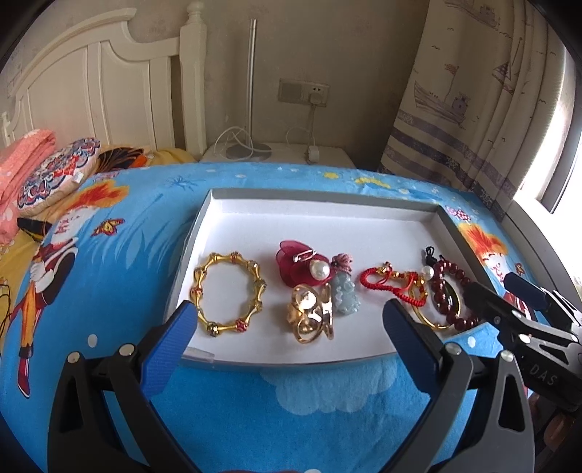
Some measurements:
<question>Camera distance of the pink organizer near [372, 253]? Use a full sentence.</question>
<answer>I can't see the pink organizer here.</answer>
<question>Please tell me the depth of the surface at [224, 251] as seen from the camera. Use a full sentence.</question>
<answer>In camera coordinates, the surface at [224, 251] has a depth of 8.0 in.</answer>
